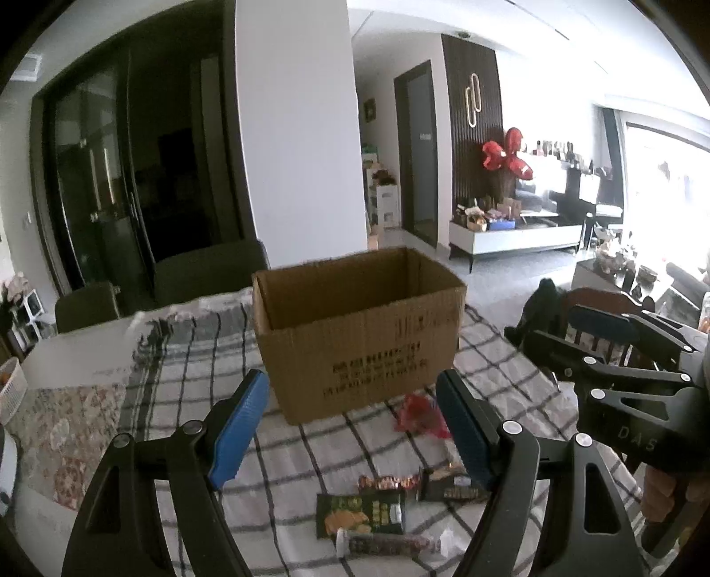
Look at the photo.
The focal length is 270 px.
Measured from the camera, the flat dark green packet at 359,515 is 8.0 in away.
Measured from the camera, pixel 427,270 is 14.5 in away.
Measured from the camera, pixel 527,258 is 98.8 in away.
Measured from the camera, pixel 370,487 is 9.1 in away.
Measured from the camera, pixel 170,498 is 8.1 in away.
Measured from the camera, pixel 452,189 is 90.1 in away.
